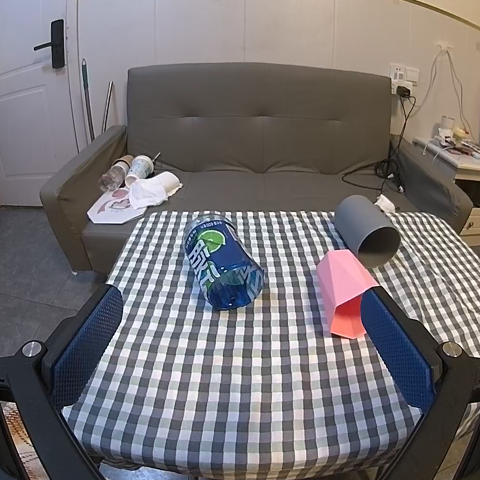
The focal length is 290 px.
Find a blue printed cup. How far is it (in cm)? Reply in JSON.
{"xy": [222, 263], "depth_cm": 29.4}
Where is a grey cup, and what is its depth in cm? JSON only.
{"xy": [368, 232], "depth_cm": 35.1}
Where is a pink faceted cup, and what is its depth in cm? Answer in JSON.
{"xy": [343, 291], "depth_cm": 27.4}
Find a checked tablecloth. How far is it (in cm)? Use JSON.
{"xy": [252, 363], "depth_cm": 25.2}
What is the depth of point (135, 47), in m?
1.117
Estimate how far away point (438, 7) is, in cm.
95.9
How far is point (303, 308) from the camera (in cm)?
31.8
